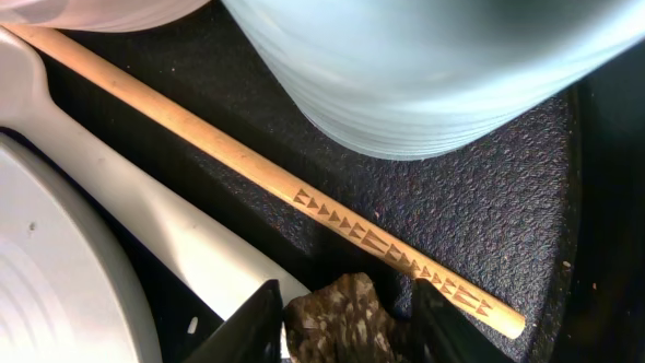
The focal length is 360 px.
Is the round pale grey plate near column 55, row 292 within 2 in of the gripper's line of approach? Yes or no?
no
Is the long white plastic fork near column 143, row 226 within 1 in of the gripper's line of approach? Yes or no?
no
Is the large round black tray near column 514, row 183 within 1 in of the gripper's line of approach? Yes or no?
no
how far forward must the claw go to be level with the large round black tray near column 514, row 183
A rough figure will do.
2 cm
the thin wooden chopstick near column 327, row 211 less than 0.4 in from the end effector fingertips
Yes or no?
no
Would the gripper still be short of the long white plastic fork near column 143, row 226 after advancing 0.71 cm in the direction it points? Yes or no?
yes
